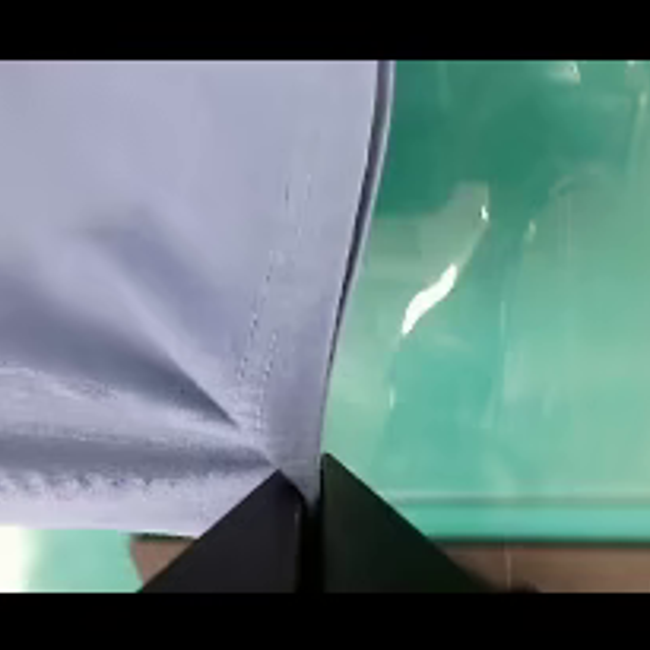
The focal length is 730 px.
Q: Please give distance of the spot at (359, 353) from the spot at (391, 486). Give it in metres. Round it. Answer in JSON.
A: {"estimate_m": 0.07}
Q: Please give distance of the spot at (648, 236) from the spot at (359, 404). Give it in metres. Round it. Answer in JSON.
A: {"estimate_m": 0.13}
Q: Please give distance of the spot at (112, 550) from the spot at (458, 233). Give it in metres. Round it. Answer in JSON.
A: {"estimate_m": 0.26}
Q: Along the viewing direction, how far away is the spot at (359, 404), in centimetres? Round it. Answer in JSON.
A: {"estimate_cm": 32}
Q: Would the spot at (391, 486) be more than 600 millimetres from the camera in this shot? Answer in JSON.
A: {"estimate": false}
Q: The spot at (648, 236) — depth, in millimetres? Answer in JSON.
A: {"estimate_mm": 261}
